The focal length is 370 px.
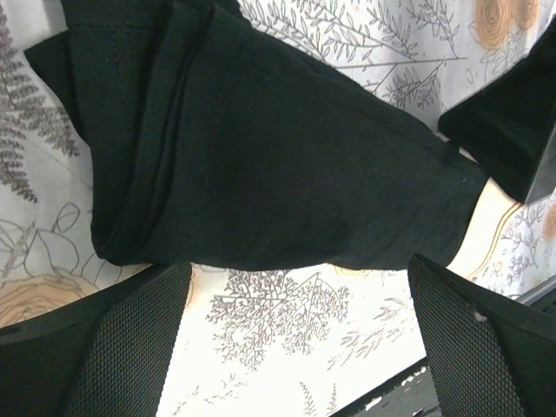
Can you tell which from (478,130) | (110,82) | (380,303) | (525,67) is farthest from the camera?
(380,303)

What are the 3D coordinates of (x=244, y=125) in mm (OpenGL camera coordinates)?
(-12, 32, -144)

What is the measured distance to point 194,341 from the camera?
16.5 centimetres

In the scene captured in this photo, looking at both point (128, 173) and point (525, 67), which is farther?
point (525, 67)

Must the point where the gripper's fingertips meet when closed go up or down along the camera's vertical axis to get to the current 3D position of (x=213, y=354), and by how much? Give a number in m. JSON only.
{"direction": "down", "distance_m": 0.046}

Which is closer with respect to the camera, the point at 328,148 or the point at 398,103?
the point at 328,148

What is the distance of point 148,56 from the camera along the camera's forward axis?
126 mm

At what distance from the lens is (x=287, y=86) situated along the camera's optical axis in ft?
0.49

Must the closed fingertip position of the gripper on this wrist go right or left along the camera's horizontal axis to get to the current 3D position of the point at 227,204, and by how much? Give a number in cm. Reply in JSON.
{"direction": "left", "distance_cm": 2.8}

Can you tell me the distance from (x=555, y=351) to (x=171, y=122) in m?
0.12

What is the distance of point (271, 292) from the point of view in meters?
0.18

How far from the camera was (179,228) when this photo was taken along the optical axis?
0.454 feet

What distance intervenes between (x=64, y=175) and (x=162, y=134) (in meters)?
0.03

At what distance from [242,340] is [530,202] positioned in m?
0.15

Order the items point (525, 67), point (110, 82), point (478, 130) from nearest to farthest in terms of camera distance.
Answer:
point (110, 82), point (525, 67), point (478, 130)

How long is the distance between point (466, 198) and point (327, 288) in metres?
0.11

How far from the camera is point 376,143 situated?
179 mm

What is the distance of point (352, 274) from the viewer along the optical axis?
0.683 ft

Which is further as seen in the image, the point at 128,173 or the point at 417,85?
the point at 417,85

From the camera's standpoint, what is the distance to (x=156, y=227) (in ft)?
0.44

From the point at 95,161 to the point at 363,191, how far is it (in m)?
0.12

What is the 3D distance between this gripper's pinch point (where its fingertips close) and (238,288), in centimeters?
3.8

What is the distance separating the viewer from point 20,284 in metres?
0.13

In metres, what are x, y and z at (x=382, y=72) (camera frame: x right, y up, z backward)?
(0.054, 0.070, -0.189)

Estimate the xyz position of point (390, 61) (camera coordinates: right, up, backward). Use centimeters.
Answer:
(5.9, 7.6, -19.0)

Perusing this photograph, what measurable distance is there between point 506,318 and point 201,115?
11.3 cm

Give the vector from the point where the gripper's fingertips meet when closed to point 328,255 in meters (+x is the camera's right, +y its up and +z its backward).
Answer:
(0.017, -0.003, -0.036)
